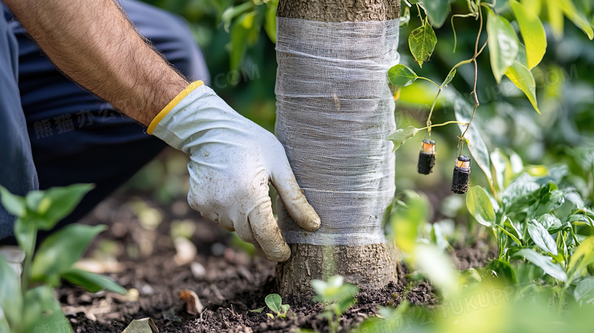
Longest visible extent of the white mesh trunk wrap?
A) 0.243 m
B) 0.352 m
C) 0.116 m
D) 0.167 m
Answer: A
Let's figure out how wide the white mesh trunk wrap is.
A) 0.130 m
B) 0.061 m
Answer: A
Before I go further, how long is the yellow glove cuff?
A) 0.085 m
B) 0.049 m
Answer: A
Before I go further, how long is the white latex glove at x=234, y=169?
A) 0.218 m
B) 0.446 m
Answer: A
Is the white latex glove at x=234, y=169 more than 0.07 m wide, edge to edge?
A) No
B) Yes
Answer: B
